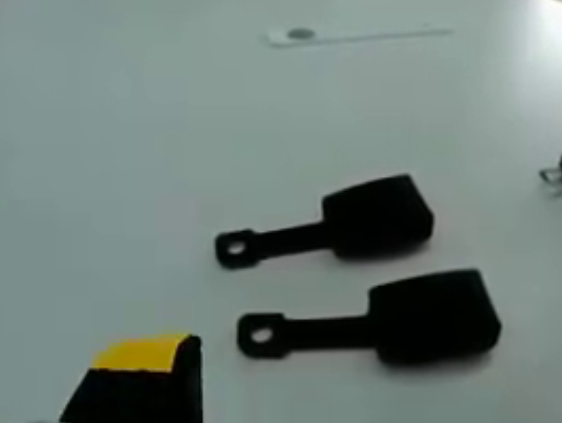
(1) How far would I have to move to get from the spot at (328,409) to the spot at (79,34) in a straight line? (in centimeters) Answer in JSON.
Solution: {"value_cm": 62.4}
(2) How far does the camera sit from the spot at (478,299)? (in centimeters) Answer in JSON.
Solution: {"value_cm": 24.7}
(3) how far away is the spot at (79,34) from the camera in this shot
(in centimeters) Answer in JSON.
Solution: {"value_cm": 61.3}
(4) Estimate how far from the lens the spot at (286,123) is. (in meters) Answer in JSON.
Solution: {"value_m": 0.441}
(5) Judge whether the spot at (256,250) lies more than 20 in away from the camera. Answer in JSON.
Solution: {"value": false}
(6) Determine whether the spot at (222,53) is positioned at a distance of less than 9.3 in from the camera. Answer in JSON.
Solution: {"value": false}
